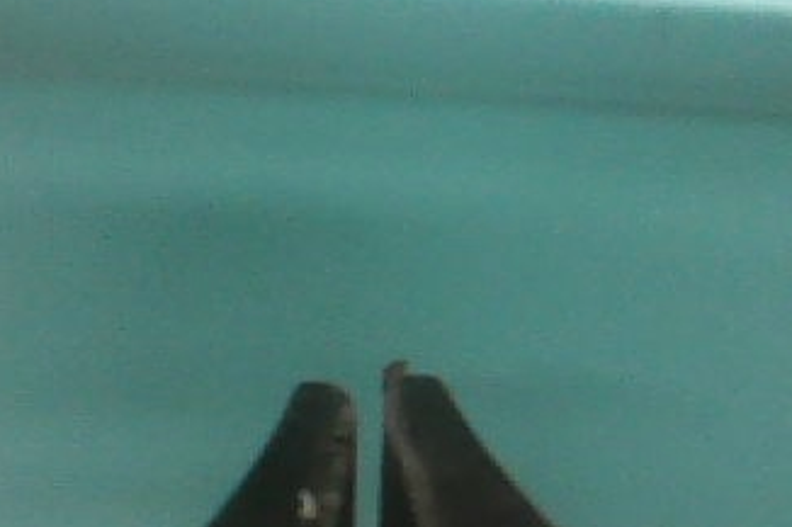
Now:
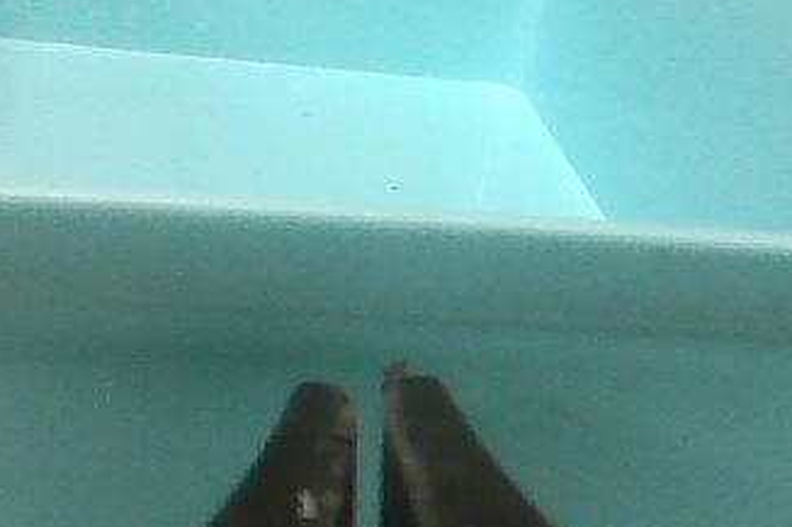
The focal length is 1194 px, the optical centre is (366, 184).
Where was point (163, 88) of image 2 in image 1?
out of view
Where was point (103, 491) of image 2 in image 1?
[72, 285]
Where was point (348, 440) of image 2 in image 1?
on the gripper
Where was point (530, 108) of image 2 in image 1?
out of view
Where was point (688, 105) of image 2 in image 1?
out of view
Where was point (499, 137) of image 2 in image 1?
out of view
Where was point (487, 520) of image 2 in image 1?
on the gripper
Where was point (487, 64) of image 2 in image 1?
out of view
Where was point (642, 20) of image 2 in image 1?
out of view
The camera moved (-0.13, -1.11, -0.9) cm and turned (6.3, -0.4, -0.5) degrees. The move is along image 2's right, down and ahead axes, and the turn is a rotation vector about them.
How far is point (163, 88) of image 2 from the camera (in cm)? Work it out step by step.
In image 1: out of view, so can't triangulate
Estimated depth: about 40.3 cm
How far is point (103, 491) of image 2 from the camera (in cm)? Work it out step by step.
In image 1: (72, 285)
Lens distortion: small
Corrected for the turn = (72, 285) rotated by (-6.3, 0.4, 0.5) degrees = (75, 416)
Disparity in y = 416 - 491 = -75 px
Pixels from centre = 416 - 184 = 232 px
Depth = (focal length * move down - pixels from centre * move ahead) / disparity = (1194 * (-1.11) - 232 * (-0.9)) / (-75) = (-1325.34 - (-208.8)) / (-75) = -1116.54 / (-75) = 14.9 cm
